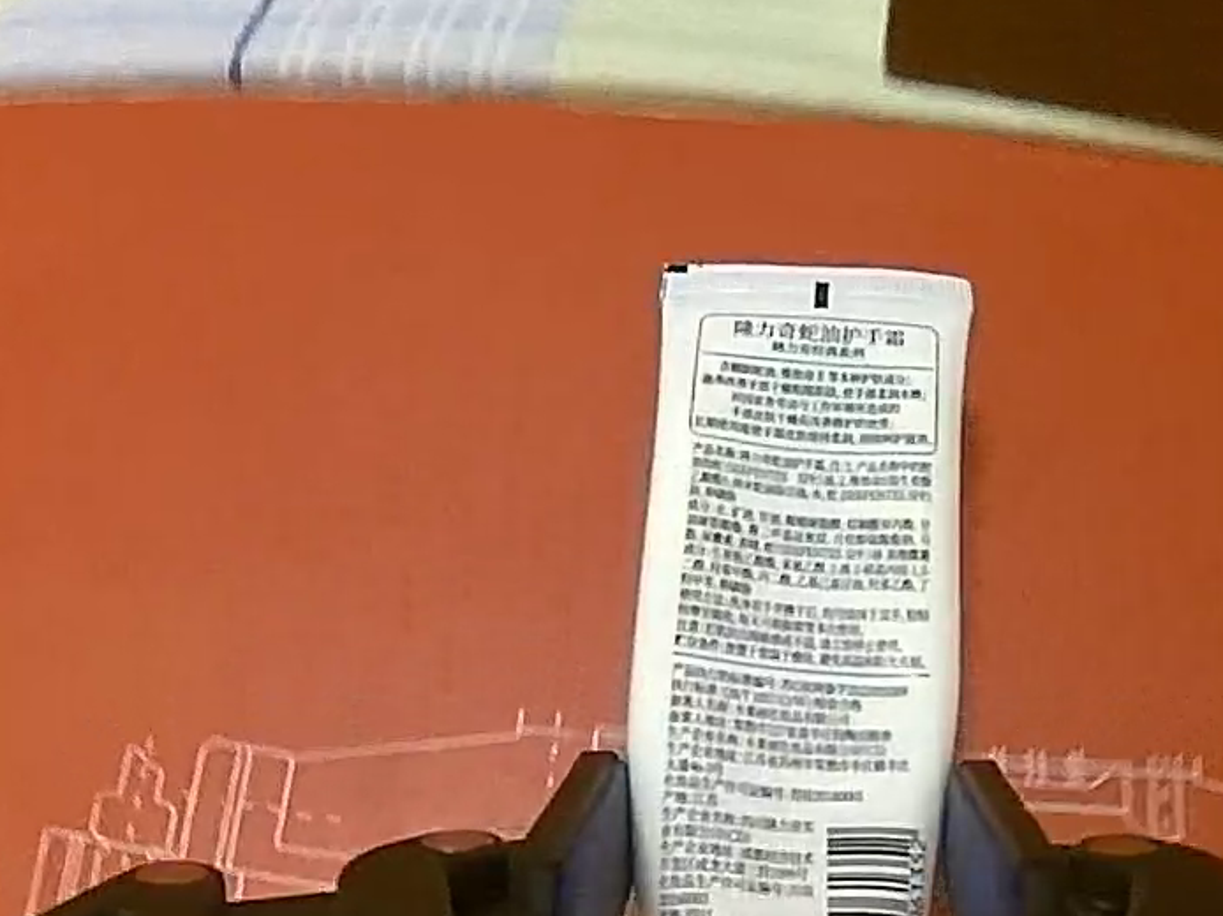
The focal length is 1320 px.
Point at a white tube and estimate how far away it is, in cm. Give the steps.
Location: (802, 546)
Edges: (631, 700), (954, 715)
Apparent span = sqrt((954 - 631)^2 + (715 - 700)^2) = 323 px
Real span ≈ 4.0 cm
Depth = focal length * real span / apparent span = 1320 * 4.0 / 323 = 16.3 cm
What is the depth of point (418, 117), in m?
0.26
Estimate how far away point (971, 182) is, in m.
0.26
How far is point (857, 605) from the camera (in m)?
0.16
